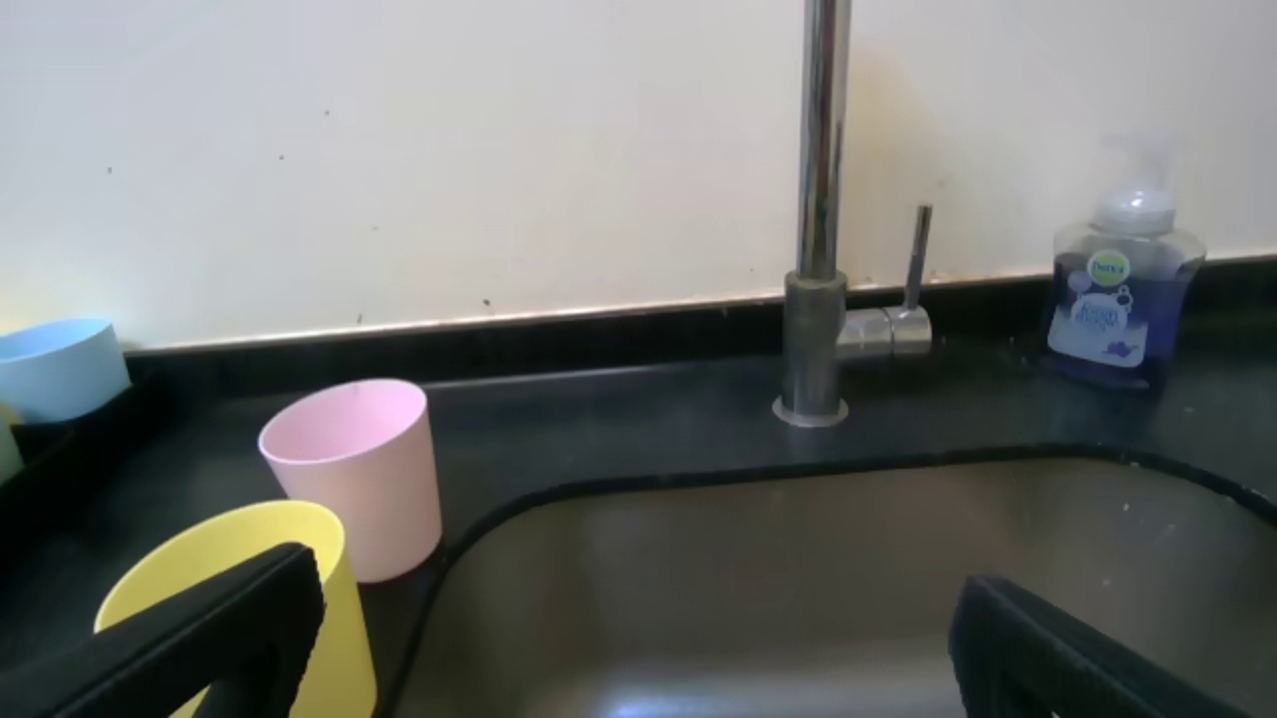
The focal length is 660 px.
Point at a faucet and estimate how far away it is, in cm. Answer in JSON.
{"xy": [835, 336], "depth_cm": 38.7}
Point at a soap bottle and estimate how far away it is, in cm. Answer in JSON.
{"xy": [1128, 260], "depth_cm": 39.3}
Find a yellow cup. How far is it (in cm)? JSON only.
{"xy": [242, 531], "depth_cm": 25.3}
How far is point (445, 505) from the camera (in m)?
0.375
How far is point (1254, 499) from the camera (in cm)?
33.2
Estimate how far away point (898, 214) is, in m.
0.476
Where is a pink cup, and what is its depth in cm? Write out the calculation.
Location: (326, 441)
Edge pixels: (323, 391), (426, 558)
Size in pixels = sqrt((426 - 323)**2 + (558 - 391)**2) = 196 px
Real size ~ 10.0 cm
Distance from the camera = focal length * real size / size in pixels = 660 * 10.0 / 196 = 33.7 cm
